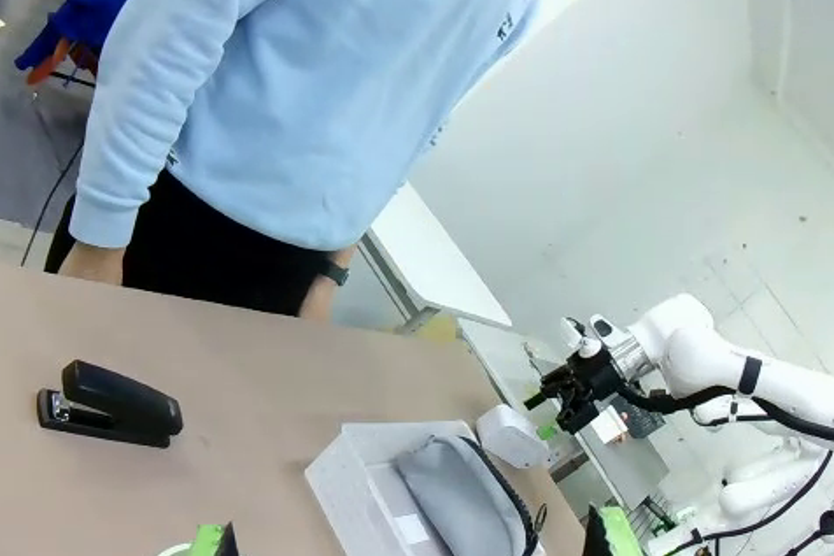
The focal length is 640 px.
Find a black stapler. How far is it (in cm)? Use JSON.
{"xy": [97, 402], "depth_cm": 44.4}
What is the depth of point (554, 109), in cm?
265.7
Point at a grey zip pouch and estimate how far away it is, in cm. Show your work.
Pixel: (459, 490)
Edges: (433, 526), (504, 481)
Apparent size = √((504 − 433)² + (526 − 481)²) = 84 px
Actual size ≈ 10.1 cm
Distance from the camera = focal length × actual size ÷ apparent size = 640 × 10.1 ÷ 84 = 77.0 cm
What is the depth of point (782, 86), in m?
2.685
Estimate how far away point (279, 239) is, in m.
0.794
